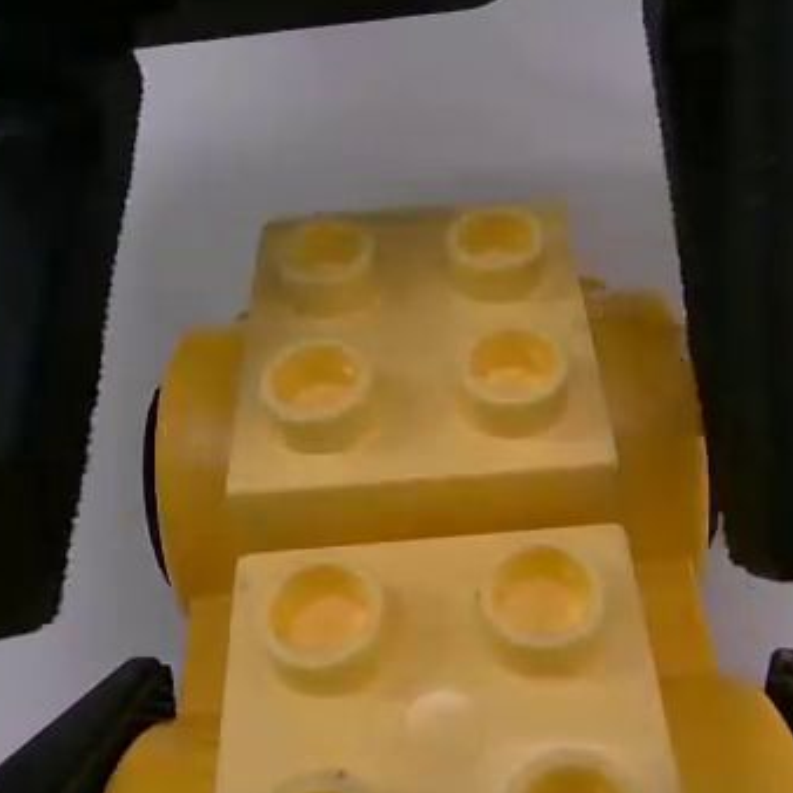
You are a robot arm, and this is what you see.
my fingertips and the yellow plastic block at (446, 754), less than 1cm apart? No
